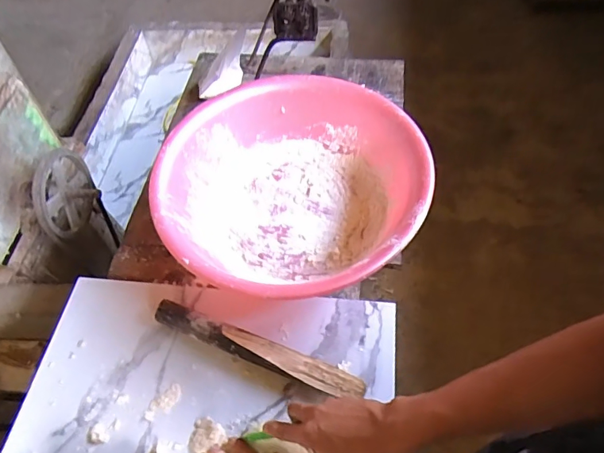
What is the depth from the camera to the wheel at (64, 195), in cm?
102.7
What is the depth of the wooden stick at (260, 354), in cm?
61.7
